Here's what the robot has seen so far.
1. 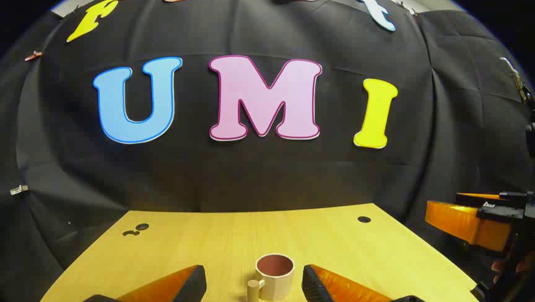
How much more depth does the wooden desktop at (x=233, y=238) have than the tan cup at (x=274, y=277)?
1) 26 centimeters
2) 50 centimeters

1

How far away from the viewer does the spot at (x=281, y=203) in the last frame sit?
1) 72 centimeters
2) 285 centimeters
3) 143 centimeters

1

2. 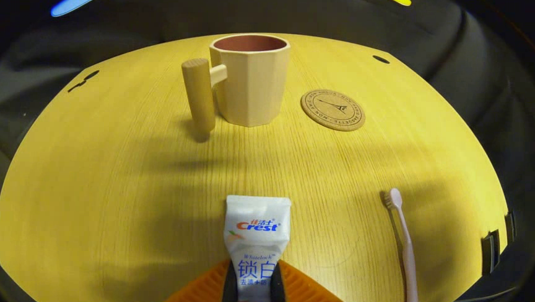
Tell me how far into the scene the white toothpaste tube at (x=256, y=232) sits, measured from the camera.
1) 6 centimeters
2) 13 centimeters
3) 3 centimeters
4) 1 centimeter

2

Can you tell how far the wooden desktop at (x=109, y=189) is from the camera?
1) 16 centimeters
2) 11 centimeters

1

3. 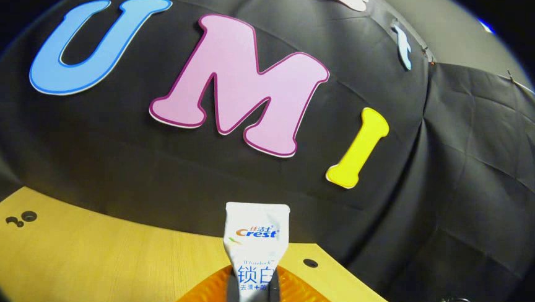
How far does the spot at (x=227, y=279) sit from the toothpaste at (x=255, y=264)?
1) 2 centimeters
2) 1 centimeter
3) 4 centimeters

1

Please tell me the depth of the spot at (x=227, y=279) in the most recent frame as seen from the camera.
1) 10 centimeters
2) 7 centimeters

1

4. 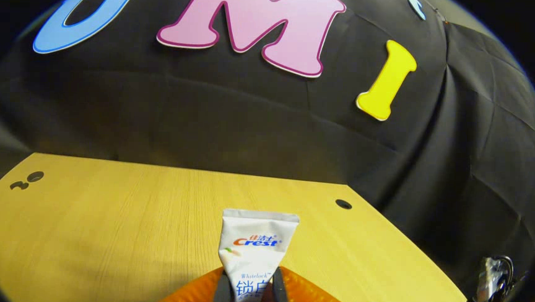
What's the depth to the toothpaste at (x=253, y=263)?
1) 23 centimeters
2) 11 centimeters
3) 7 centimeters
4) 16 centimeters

2

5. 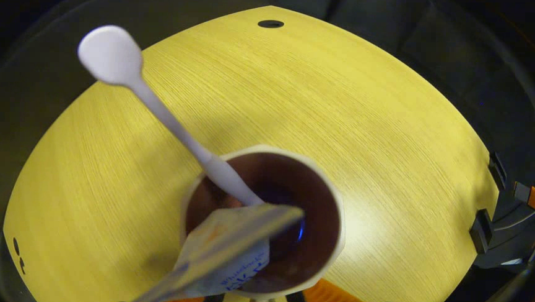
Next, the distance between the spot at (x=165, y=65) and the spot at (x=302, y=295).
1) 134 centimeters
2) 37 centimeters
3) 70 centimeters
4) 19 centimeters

2

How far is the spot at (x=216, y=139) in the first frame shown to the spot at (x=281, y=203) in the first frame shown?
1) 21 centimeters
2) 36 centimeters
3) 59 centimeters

2

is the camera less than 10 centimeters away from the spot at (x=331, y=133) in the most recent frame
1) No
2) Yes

1

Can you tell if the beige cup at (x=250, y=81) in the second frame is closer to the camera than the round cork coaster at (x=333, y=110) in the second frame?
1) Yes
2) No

1

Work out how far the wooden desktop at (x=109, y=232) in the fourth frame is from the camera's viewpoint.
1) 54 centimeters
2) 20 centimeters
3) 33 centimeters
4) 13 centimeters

2

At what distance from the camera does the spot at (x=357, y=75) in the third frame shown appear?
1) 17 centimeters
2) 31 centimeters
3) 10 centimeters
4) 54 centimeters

4

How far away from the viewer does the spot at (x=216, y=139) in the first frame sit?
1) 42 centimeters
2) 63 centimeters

2

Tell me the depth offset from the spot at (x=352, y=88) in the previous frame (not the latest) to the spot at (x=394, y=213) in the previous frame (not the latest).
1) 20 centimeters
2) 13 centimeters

1

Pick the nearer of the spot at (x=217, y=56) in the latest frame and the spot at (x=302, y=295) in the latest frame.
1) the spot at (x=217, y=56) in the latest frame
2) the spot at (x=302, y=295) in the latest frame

2

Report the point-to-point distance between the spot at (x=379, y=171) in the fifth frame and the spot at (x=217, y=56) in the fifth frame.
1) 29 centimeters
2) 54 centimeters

1

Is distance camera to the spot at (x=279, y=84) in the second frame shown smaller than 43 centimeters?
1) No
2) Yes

2

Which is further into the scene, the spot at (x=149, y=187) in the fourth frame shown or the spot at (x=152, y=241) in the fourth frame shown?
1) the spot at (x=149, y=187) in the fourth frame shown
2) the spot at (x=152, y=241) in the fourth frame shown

1

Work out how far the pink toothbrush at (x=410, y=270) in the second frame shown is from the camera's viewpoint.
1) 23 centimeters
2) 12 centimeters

2

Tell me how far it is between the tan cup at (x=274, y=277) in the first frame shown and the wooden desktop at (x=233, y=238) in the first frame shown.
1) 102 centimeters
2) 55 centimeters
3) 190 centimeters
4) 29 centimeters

4

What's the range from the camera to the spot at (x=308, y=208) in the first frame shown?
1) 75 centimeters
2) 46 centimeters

1

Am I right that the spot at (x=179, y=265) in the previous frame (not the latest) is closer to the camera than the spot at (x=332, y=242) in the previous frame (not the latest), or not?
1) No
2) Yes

2

